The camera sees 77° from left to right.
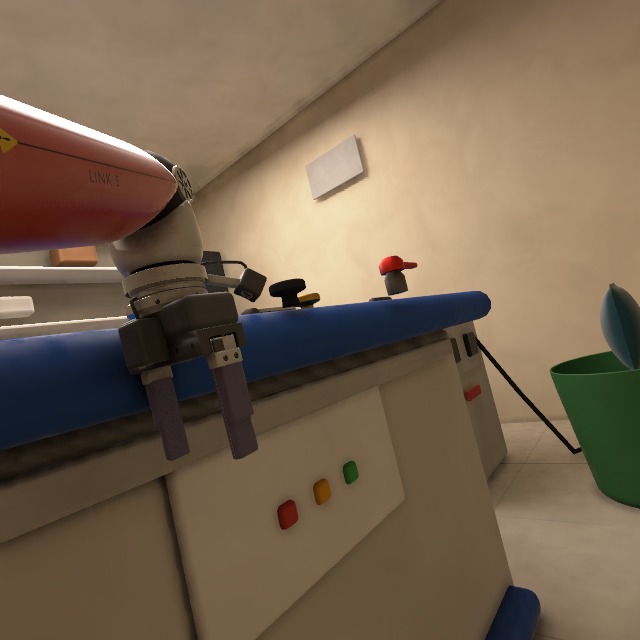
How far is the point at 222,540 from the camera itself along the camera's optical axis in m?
0.50

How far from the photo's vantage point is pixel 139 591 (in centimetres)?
43.7

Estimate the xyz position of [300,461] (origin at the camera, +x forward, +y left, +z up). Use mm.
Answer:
(628, 31, -222)

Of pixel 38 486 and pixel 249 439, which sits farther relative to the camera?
pixel 38 486

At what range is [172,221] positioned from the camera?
32.9 cm

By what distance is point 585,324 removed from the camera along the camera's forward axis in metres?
2.59

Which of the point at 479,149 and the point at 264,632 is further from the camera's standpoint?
the point at 479,149

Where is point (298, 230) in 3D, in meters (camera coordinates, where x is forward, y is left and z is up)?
(4.059, 0.218, 0.908)

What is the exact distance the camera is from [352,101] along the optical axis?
352.7cm

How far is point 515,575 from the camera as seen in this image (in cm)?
127.4

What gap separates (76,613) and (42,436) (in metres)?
0.20

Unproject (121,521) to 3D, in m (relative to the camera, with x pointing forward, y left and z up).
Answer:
(0.440, 0.218, -0.221)

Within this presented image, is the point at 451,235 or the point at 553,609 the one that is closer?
the point at 553,609

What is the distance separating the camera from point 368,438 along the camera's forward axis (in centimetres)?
77.1

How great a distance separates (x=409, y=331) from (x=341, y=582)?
1.523ft

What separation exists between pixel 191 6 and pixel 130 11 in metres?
0.37

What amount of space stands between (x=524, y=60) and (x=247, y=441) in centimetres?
330.1

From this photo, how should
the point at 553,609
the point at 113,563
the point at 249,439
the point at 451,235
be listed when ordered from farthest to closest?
1. the point at 451,235
2. the point at 553,609
3. the point at 113,563
4. the point at 249,439

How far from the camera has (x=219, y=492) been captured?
513mm

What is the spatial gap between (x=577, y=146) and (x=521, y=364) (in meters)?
1.46

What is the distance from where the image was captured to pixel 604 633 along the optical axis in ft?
3.24

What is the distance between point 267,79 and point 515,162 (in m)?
2.11

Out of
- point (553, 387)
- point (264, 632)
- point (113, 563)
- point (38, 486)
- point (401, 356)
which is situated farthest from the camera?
point (553, 387)
